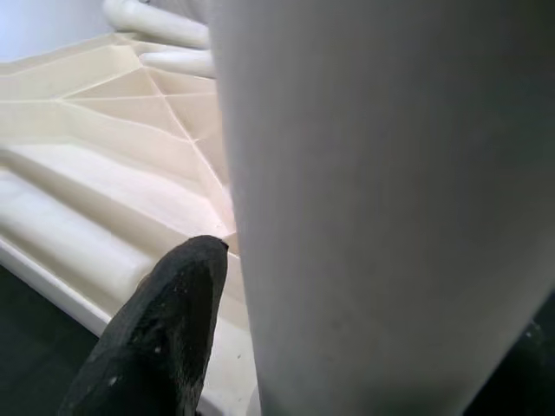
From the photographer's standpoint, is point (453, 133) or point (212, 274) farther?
point (212, 274)

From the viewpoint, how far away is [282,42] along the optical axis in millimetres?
69

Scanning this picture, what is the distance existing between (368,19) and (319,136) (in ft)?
0.062

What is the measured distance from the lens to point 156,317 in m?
0.061

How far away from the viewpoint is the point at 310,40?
0.060 meters

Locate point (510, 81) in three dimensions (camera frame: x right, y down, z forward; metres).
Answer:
(0.032, -0.017, 0.048)

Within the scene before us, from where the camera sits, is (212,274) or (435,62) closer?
(435,62)

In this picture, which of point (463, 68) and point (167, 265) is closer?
point (463, 68)

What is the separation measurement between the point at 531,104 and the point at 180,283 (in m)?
0.064

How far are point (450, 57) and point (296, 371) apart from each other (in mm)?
58

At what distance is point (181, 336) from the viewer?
64mm

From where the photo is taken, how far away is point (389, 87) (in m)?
0.051

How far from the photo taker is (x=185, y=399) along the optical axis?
6.4 centimetres

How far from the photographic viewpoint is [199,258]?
7.4cm

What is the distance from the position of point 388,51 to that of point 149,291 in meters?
0.057

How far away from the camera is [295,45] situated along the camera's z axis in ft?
0.209

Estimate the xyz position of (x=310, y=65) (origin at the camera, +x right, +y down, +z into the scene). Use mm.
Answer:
(6, -24, 60)

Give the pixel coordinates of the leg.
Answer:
(372, 208)
